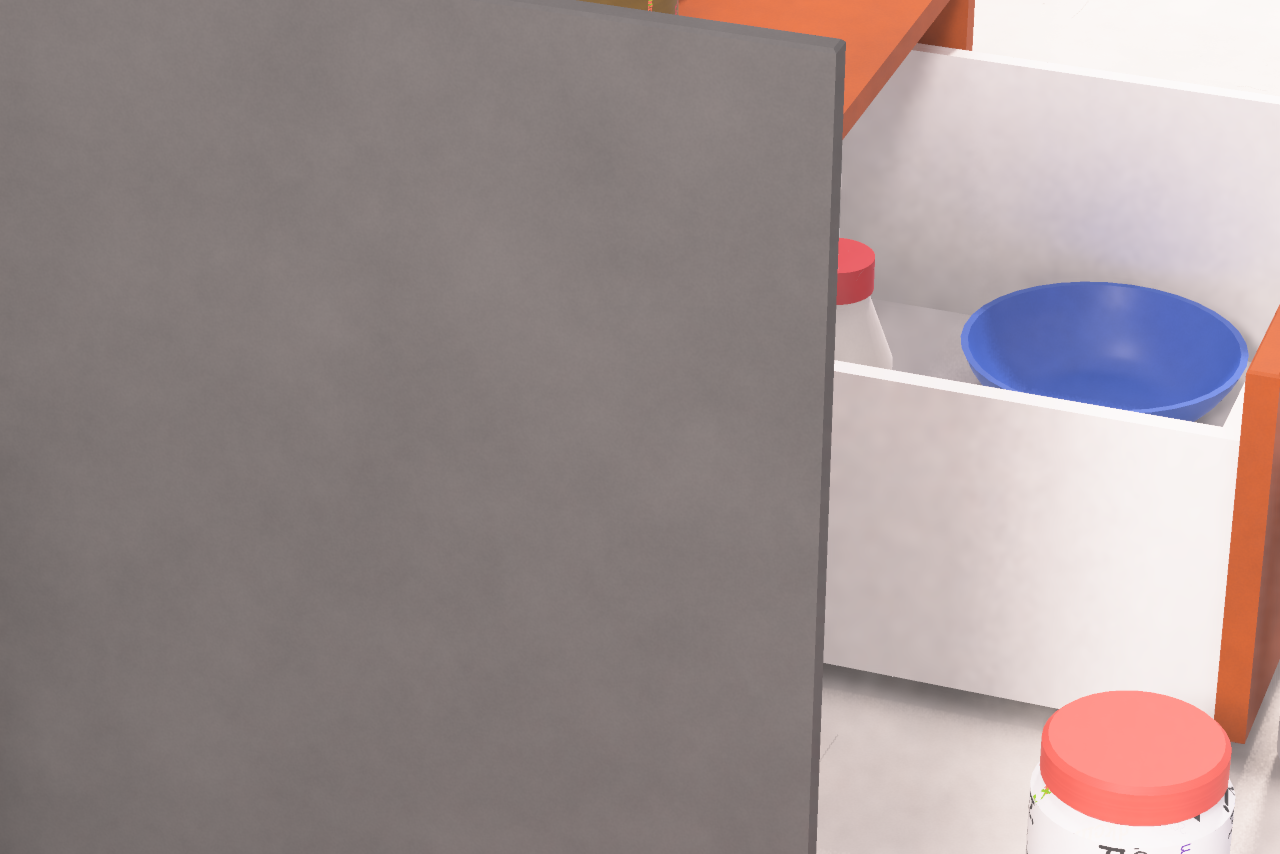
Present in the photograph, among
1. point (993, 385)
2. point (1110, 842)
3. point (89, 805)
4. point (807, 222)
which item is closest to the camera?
point (807, 222)

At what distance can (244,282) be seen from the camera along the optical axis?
1027mm

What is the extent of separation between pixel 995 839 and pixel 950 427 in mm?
147

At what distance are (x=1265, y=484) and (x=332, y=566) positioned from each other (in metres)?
0.435

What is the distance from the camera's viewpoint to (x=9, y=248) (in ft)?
3.437

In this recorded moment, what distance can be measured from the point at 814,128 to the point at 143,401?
8.43 inches

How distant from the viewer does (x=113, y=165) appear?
102.4 centimetres

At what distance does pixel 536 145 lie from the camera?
97.8 centimetres

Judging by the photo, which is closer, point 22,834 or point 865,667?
point 22,834

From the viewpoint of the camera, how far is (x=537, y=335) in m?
1.003

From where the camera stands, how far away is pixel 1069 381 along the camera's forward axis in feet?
5.440

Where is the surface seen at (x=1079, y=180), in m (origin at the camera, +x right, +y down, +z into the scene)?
(0.186, -0.104, 1.673)

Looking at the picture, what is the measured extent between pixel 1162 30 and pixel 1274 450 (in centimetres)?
70.3

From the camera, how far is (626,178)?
3.194 feet

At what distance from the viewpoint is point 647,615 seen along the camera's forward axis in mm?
1031

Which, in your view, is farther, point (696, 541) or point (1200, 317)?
point (1200, 317)

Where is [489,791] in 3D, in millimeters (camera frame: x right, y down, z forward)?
(-41, 99, 1075)
